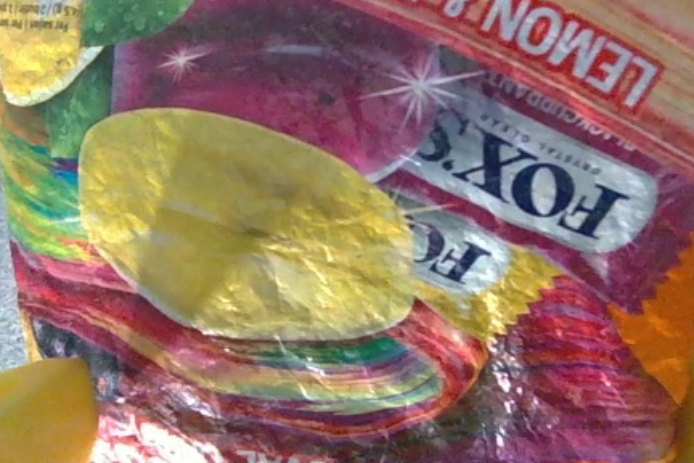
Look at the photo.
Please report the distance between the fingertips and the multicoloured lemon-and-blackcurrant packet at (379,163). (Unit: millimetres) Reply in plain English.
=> 38 millimetres from the fingertips.
